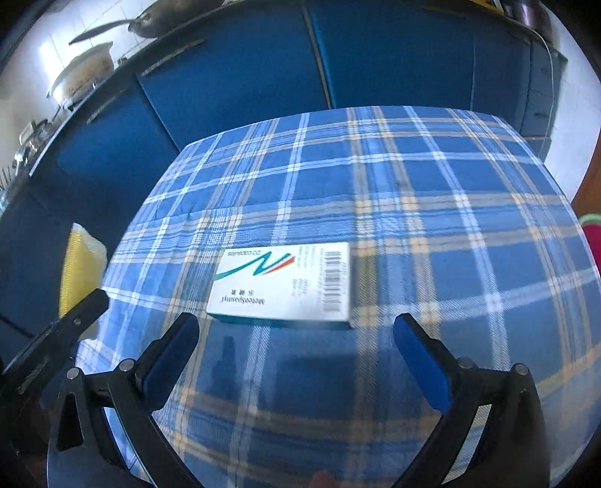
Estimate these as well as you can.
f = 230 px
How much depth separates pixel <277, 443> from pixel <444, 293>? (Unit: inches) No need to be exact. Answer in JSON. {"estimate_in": 1}
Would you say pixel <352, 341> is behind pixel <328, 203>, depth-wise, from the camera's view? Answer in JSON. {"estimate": false}
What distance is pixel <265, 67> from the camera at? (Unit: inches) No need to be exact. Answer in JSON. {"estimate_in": 14}
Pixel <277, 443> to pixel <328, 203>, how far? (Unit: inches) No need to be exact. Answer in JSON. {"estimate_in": 7}
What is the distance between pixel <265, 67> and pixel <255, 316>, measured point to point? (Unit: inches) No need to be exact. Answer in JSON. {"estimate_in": 18}
